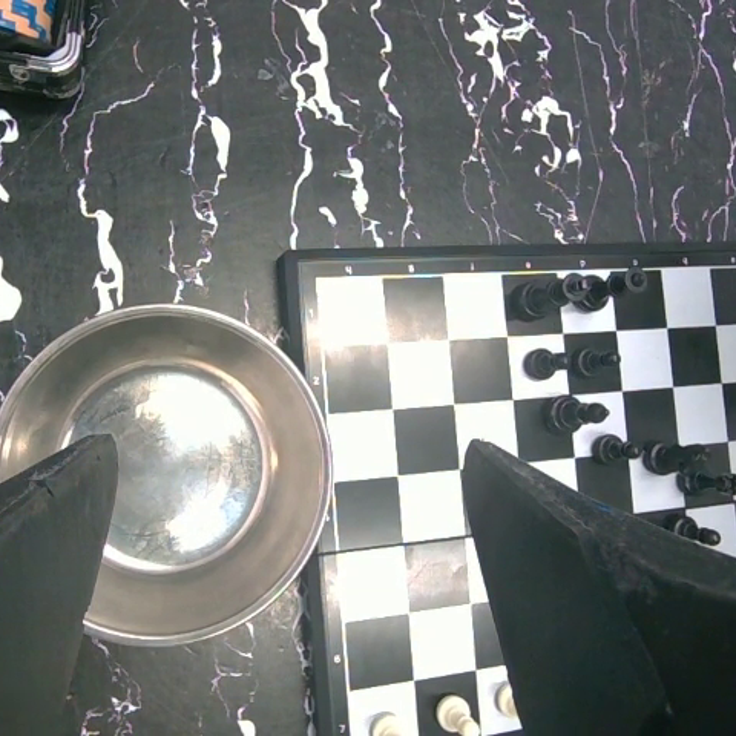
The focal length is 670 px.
**If a marble started at the black pawn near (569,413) and rolled straight toward the right edge of the photo, would it cross the photo's centre line?**
No.

**To push the black pawn off the nearer of the photo's left and right edges, which side of it do I poke, left or right?**
Left.

